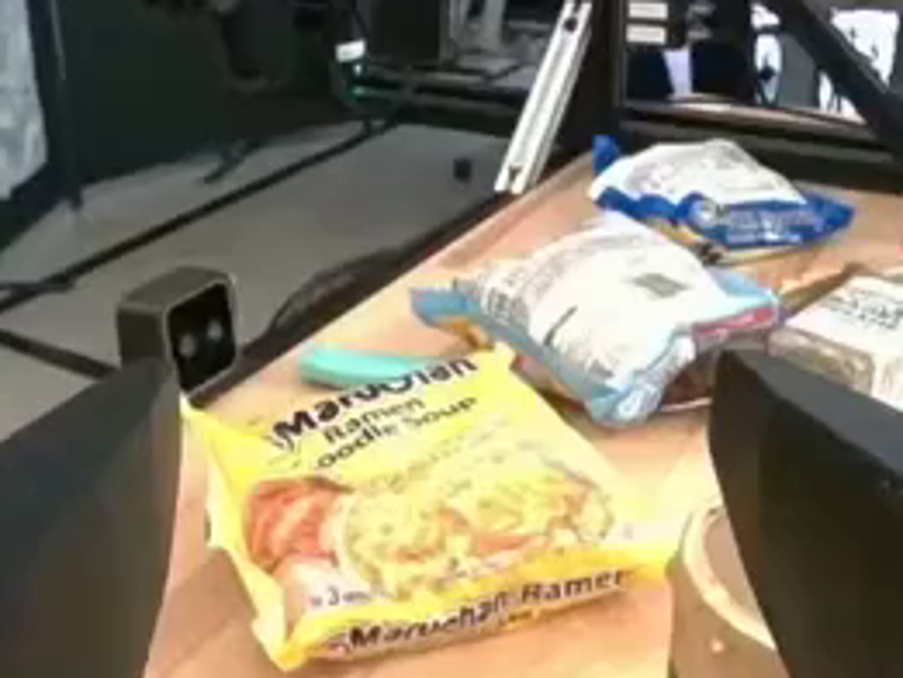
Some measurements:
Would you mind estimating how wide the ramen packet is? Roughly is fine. Roughly 136 mm
